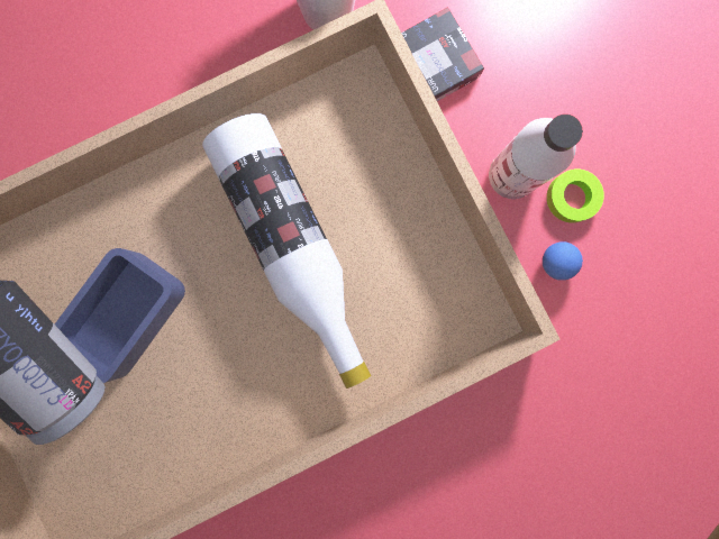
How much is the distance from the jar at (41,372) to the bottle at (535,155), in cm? 48.7 cm
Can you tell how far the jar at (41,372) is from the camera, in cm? 51.2 cm
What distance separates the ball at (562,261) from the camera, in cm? 62.4 cm
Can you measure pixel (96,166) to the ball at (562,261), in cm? 51.9 cm
